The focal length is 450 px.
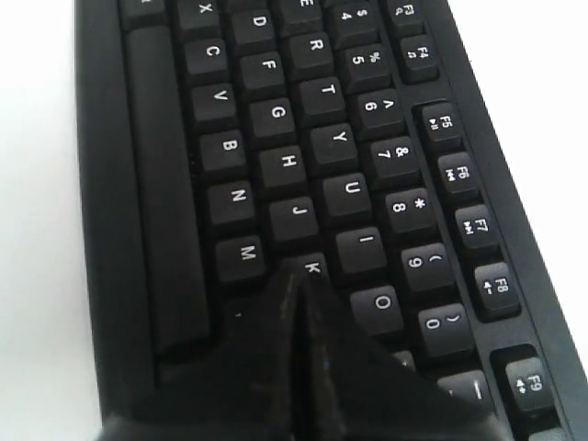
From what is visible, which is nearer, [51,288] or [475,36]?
[51,288]

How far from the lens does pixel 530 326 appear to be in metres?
0.138

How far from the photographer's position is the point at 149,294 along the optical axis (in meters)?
0.142

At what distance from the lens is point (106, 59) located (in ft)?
0.553

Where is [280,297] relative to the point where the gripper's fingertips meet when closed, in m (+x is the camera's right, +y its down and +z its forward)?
(-0.004, -0.013, -0.021)

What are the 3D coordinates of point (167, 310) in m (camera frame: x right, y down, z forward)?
(-0.039, 0.033, 0.139)

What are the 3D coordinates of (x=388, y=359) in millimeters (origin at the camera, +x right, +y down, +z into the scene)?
(16, 26, 75)

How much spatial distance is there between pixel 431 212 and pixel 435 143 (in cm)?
2.5

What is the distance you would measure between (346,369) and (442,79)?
12.7 centimetres

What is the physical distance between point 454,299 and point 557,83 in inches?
4.34

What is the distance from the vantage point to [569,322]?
160 millimetres

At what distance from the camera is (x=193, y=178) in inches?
6.01

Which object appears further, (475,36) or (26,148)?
(475,36)

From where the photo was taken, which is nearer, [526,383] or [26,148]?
[526,383]

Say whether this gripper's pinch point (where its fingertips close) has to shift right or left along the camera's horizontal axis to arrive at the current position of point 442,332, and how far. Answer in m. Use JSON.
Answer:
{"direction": "right", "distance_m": 0.043}

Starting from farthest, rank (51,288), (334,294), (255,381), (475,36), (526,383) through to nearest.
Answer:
1. (475,36)
2. (51,288)
3. (526,383)
4. (334,294)
5. (255,381)

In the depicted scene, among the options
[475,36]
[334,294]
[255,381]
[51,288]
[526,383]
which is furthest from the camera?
[475,36]

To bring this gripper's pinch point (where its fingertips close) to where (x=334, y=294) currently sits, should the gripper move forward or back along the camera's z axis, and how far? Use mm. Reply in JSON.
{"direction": "back", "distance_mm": 18}

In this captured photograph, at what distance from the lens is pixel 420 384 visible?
6.6cm

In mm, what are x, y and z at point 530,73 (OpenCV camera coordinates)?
(98, -53, 190)

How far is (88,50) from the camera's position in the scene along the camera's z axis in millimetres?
171

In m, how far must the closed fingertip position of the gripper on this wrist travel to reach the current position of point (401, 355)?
0.035

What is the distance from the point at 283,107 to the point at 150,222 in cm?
6.0

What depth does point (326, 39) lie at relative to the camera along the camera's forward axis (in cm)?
16.8

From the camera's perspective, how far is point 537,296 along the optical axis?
141 millimetres

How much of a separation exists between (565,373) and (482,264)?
3.8 cm

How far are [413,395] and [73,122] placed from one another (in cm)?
16.0
